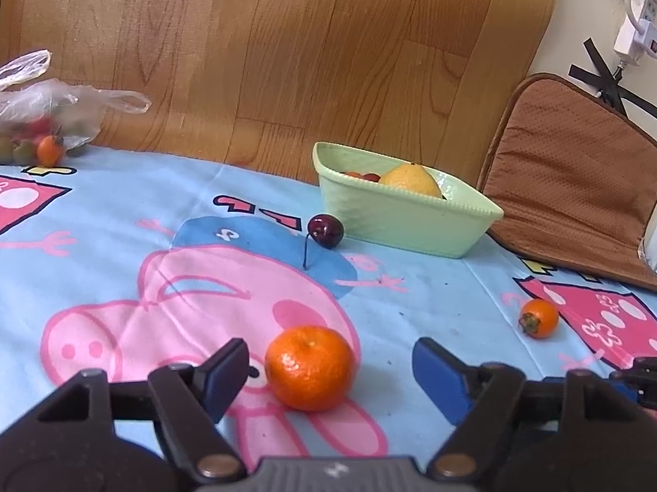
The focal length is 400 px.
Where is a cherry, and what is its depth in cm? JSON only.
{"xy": [325, 229], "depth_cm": 29.6}
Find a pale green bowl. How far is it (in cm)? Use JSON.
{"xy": [381, 214], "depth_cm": 31.5}
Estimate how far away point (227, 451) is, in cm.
6.3
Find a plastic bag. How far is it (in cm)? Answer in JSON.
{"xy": [14, 127], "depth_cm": 28.5}
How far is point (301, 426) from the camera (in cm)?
15.1
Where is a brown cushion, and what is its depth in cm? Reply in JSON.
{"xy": [575, 178], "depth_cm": 50.7}
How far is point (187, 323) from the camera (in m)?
0.188
